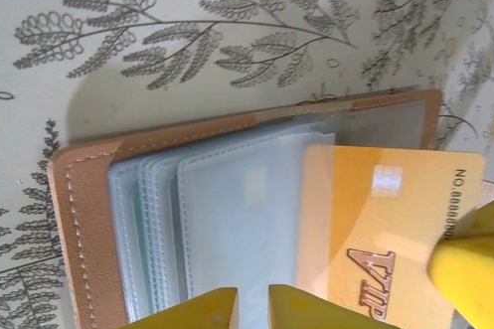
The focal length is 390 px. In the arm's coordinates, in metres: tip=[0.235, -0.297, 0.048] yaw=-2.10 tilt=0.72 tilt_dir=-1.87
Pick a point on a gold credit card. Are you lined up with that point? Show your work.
Gold credit card: pixel (368, 224)
Going straight down, the gripper lands at: (208, 271)
Error right in the picture ≈ 0.056 m
Error up in the picture ≈ 0.001 m
Picture right, in the arm's axes = (cos(yaw), sin(yaw)) = (cos(-2.10), sin(-2.10)) = (-0.505, -0.863)
Picture up, in the arm's axes = (-sin(yaw), cos(yaw)) = (0.863, -0.505)
Move = error right × picture right + error up × picture up = 0.056 × (-0.505, -0.863) + 0.001 × (0.863, -0.505) = (-0.027, -0.049) m
Target = tip + move = (0.235, -0.297) + (-0.027, -0.049) = (0.208, -0.346) m
Distance to move = √((-0.027)² + (-0.049)²) = 0.056 m
Lined up (within 0.02 m)? 0.056 ≥ 0.02, so no
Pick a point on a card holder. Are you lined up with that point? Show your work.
Card holder: pixel (86, 234)
Going straight down, the gripper lands at: (208, 271)
Error right in the picture ≈ -0.029 m
Error up in the picture ≈ 0.019 m
Picture right, in the arm's axes = (cos(yaw), sin(yaw)) = (cos(-2.10), sin(-2.10)) = (-0.505, -0.863)
Picture up, in the arm's axes = (-sin(yaw), cos(yaw)) = (0.863, -0.505)
Move = error right × picture right + error up × picture up = -0.029 × (-0.505, -0.863) + 0.019 × (0.863, -0.505) = (0.031, 0.015) m
Target = tip + move = (0.235, -0.297) + (0.031, 0.015) = (0.266, -0.282) m
Distance to move = √(0.031² + 0.015²) = 0.034 m
Lined up (within 0.02 m)? 0.034 ≥ 0.02, so no
